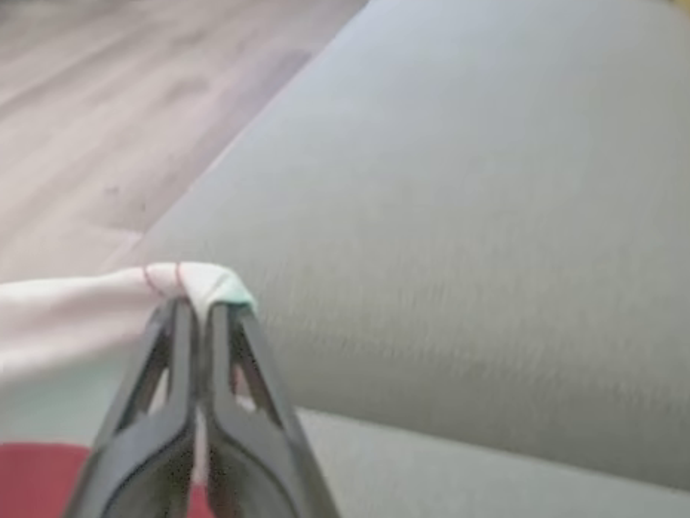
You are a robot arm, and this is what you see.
depth of the surface at (658, 28) relative to the surface at (316, 83), how much more
1. 50.8 centimeters 2. 24.0 centimeters 3. 11.3 centimeters
2. 24.0 centimeters

Length of the straight line joining the surface at (658, 28) and the surface at (214, 40)?
1. 281.9 centimeters 2. 503.7 centimeters 3. 157.8 centimeters 4. 900.0 centimeters
3. 157.8 centimeters

Find the distance between the surface at (539, 119) and the camera.
1. 79.1 centimeters 2. 138.7 centimeters
1. 79.1 centimeters

what is distance of the surface at (165, 52) to the camera
1. 526.6 centimeters 2. 347.6 centimeters 3. 151.5 centimeters 4. 229.5 centimeters
4. 229.5 centimeters

In this picture, how far from the camera is the surface at (17, 135)?
1. 340.7 centimeters 2. 168.2 centimeters
2. 168.2 centimeters

Could you work out the distance between the surface at (539, 119) and the surface at (316, 83)?
1. 56.6 centimeters 2. 27.7 centimeters
2. 27.7 centimeters

What's the as-the-crow-flies distance from the surface at (165, 52) to the surface at (17, 135)?
1. 35.7 centimeters 2. 51.6 centimeters 3. 24.7 centimeters 4. 74.6 centimeters
4. 74.6 centimeters

When you look at this picture and think about how far things are from the camera, which would you say is nearer, the surface at (365, 171) or the surface at (214, 40)?
1. the surface at (365, 171) 2. the surface at (214, 40)
1. the surface at (365, 171)

